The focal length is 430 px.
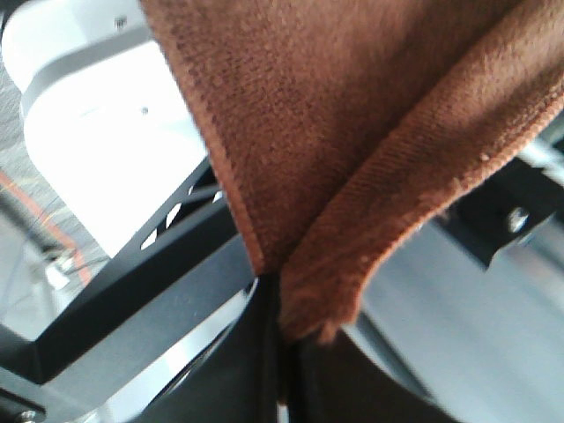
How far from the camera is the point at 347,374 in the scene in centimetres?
7.2

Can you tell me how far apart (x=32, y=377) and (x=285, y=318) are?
8.13 inches

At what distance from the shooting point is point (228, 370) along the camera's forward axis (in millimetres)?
73

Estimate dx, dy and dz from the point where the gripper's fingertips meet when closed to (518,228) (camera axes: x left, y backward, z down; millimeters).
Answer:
(-142, -141, -10)

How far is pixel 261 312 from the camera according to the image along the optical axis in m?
0.094

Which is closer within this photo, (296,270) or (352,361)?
(352,361)

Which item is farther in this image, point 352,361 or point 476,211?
point 476,211

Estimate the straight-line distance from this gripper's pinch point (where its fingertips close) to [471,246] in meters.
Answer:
0.195

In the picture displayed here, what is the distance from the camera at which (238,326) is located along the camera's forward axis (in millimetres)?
89

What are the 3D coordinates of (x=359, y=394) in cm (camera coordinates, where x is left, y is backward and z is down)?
(-1.2, -6.6, 3.0)

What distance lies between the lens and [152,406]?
62 millimetres

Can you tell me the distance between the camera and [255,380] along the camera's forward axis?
0.229ft

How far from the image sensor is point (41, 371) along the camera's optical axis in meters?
0.238

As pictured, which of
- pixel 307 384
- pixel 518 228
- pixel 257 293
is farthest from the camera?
pixel 518 228

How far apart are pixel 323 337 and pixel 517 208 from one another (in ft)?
0.755

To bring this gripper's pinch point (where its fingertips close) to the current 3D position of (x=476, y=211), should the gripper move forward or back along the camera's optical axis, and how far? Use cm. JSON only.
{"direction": "forward", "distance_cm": 15.8}

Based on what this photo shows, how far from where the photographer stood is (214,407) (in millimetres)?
61

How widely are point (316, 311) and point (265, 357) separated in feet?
0.066

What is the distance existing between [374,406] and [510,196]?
0.825 feet

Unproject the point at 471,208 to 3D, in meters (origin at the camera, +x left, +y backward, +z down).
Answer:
(-0.123, -0.282, 0.010)

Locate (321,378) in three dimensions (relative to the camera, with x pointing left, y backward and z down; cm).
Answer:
(-0.7, -7.1, 3.0)

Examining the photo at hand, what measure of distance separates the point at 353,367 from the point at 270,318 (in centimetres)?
2.3

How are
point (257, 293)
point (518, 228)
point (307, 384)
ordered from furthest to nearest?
point (518, 228) → point (257, 293) → point (307, 384)

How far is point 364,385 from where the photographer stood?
6.8cm

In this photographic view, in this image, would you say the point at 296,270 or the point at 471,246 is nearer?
the point at 296,270

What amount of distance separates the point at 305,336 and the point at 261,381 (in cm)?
1.8
